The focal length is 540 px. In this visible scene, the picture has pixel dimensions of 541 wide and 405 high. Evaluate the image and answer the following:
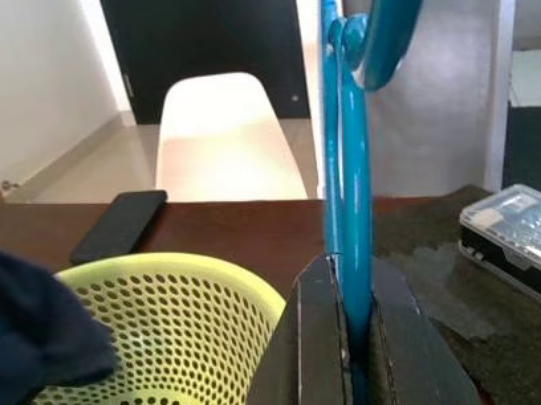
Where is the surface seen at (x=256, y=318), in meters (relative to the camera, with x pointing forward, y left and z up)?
(0.422, 0.010, -0.090)

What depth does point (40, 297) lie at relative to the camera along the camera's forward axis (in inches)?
14.14

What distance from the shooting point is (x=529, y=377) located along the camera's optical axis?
0.391 m

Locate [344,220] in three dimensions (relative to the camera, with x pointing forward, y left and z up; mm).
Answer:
(82, -11, -3)

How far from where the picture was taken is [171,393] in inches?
18.24

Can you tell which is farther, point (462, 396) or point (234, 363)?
point (234, 363)

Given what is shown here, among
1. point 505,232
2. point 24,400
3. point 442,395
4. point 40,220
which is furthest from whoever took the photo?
point 40,220

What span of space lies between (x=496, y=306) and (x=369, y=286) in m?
0.416

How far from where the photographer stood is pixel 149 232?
70.2 centimetres

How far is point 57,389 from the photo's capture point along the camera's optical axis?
456 mm

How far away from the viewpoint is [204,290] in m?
0.459

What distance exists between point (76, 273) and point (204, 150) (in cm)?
66.9

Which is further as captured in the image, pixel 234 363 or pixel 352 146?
pixel 234 363

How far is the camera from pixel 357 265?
83 millimetres

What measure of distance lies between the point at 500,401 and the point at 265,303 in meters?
0.184

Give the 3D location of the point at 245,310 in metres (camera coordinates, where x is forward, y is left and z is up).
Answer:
(0.431, 0.019, -0.085)

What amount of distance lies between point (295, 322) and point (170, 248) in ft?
1.951

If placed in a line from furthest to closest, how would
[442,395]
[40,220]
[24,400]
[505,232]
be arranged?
[40,220], [505,232], [24,400], [442,395]

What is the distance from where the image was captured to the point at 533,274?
43.8 cm

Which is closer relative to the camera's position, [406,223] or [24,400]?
[24,400]

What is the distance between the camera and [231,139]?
3.665ft

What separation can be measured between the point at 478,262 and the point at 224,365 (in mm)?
249

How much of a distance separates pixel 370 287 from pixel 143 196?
2.309 feet
